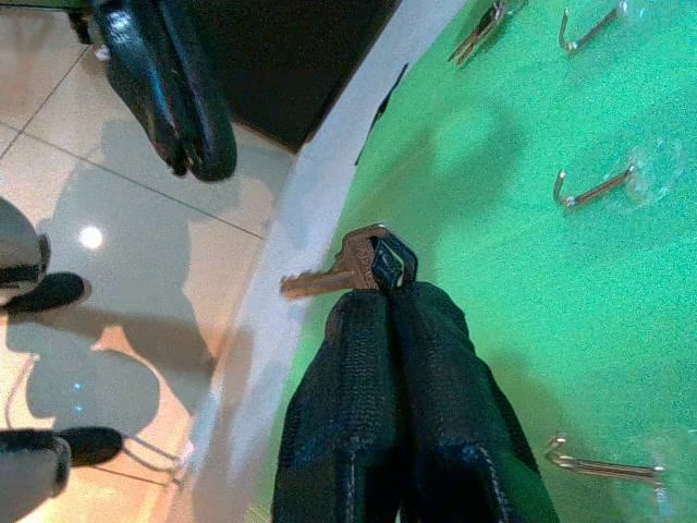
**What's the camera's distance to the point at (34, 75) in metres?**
Close to 0.819 meters.

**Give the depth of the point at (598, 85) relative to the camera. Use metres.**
Close to 0.178 meters.

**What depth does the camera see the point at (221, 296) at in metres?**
I'd say 0.856 meters.

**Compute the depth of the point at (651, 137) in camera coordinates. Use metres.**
Roughly 0.145 meters.

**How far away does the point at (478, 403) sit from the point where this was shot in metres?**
0.063 meters.

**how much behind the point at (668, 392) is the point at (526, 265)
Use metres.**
Roughly 0.066 meters farther from the camera.

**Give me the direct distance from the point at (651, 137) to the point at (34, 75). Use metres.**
I'd say 1.009 meters.

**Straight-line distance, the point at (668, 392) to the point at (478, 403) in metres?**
About 0.079 meters, straight-line.

